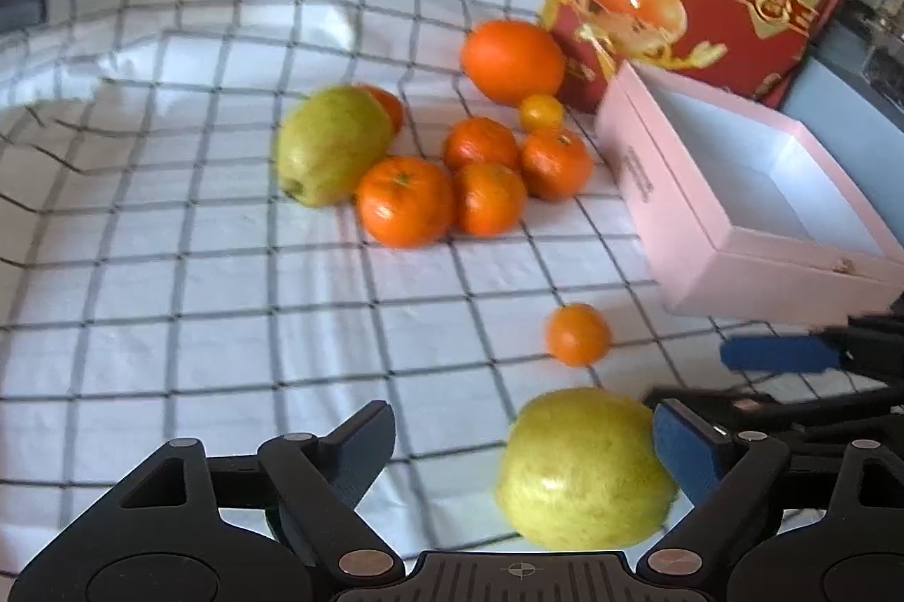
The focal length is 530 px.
Question: Grasp planning: width of the small orange fruit @ (578, 335) (cm)?
Answer: ~3.0 centimetres.

Question: depth from camera for the small orange fruit @ (578, 335)
(Unit: cm)
Answer: ~23.1 centimetres.

